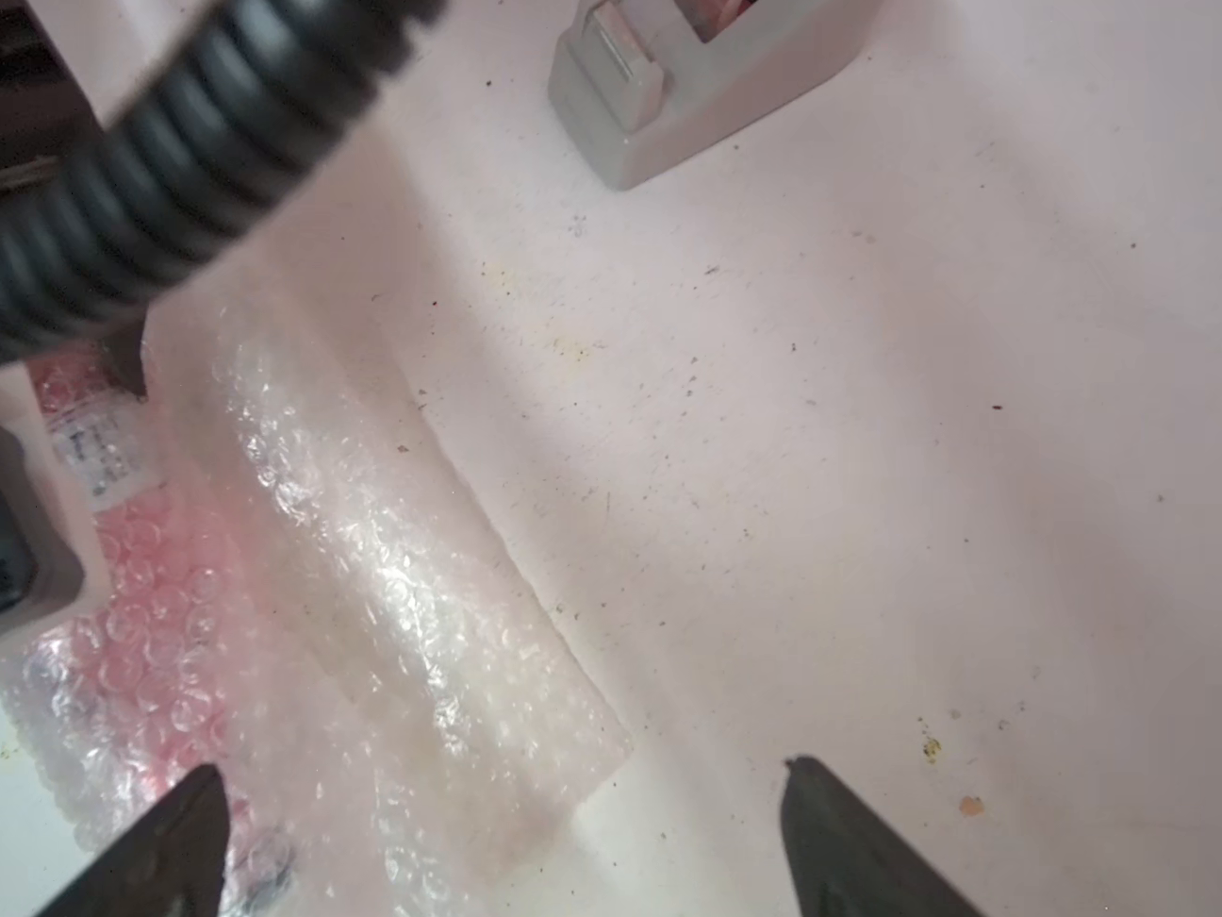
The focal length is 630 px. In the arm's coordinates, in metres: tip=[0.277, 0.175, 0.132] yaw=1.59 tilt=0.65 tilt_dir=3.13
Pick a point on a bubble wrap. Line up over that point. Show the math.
Bubble wrap: at (324, 641)
Going straight down, the gripper lands at: (510, 665)
Offset right in the image: about -0.063 m
Offset up in the image: about 0.006 m
Image right, in the arm's axes = (cos(yaw), sin(yaw)) = (cos(1.59), sin(1.59)) = (-0.019, 1.000)
Image up, in the arm's axes = (-sin(yaw), cos(yaw)) = (-1.000, -0.019)
Move = offset right * image right + offset up * image up = -0.063 * (-0.019, 1.000) + 0.006 * (-1.000, -0.019) = (-0.005, -0.063) m
Target = tip + move = (0.277, 0.175) + (-0.005, -0.063) = (0.272, 0.112) m
Distance to move = sqrt((-0.005)^2 + (-0.063)^2) = 0.063 m
Lined up already (within 0.02 m)? 0.063 >= 0.02, so no
